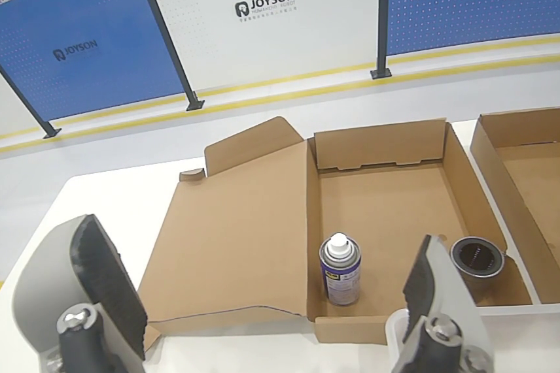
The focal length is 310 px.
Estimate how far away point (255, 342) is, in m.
0.387
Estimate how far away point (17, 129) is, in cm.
292.1
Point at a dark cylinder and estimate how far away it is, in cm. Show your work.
Position in the image: (477, 260)
Endpoints: (465, 237), (492, 281)
Size in the image = √((492 − 465)² + (281 − 237)²) = 52 px
Actual size ≈ 5.2 cm
Distance = focal length × actual size / size in the image = 310 × 5.2 / 52 = 31.0 cm
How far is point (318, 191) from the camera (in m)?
0.513
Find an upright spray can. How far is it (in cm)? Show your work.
Position in the image: (342, 273)
Endpoints: (322, 272), (360, 265)
Size in the image = √((360 − 322)² + (272 − 265)²) = 39 px
Actual size ≈ 3.9 cm
Distance = focal length × actual size / size in the image = 310 × 3.9 / 39 = 31.0 cm
